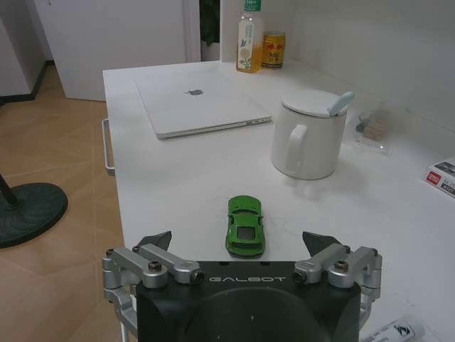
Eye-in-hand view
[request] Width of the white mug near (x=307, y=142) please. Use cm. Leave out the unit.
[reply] 8.5
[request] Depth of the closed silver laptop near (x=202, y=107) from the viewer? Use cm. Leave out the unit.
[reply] 52.0
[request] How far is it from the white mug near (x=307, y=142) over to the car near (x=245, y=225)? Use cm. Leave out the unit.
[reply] 13.4
